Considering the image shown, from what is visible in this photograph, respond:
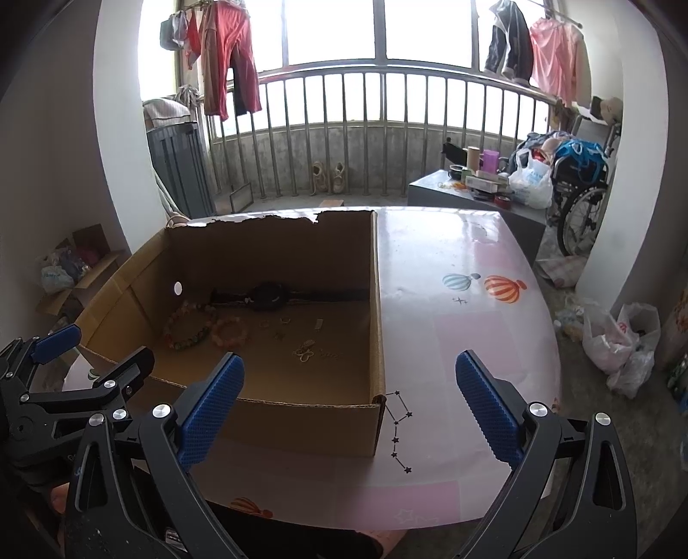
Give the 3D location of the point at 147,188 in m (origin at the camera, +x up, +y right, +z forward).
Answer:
(0.418, -0.900, 0.862)

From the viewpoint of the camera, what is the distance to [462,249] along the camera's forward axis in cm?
42.4

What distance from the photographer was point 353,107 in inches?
62.50

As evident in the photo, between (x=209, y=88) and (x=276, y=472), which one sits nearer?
(x=276, y=472)

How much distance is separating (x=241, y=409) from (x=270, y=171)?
214.3 centimetres

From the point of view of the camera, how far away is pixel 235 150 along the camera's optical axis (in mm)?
1842

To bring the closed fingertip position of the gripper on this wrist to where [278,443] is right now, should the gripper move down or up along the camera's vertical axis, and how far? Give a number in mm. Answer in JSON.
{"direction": "down", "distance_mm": 88}

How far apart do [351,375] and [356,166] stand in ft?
6.23

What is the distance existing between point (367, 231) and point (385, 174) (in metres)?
1.79

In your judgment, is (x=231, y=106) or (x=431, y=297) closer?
(x=431, y=297)

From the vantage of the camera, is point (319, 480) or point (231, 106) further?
point (231, 106)

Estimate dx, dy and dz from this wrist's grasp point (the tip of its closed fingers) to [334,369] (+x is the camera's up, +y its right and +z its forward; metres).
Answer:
(-0.048, -0.017, 0.122)

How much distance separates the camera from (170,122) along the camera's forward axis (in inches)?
51.03

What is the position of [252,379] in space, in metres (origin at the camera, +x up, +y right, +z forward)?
(-0.097, -0.098, 0.241)

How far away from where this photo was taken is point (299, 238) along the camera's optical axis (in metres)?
0.30

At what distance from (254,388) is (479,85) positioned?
211.3cm

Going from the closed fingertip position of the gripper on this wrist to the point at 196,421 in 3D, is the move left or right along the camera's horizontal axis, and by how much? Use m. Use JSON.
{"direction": "left", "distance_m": 0.049}

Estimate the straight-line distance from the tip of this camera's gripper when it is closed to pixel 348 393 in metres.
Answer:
0.12

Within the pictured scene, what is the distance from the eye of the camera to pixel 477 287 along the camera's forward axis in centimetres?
34.2

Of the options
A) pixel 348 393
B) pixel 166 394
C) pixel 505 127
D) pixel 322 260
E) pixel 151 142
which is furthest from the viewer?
pixel 505 127

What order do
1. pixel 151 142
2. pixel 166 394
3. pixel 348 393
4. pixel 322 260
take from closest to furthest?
1. pixel 166 394
2. pixel 348 393
3. pixel 322 260
4. pixel 151 142

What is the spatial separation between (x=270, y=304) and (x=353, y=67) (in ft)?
6.09

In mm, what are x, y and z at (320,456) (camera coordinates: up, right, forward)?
(-141, -24, 181)

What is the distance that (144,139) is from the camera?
76.7 cm

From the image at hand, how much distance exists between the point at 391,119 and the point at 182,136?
4.527ft

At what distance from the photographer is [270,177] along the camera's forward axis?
6.491 ft

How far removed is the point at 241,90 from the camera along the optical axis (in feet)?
4.36
